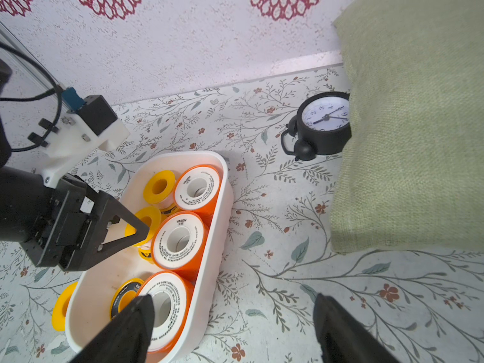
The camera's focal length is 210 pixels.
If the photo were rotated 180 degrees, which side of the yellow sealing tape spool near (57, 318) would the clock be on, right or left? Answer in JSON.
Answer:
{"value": "left"}
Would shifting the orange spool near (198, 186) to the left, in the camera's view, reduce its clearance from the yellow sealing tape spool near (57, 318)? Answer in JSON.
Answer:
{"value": "yes"}
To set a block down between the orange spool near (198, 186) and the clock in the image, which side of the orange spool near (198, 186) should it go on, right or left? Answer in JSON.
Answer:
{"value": "right"}
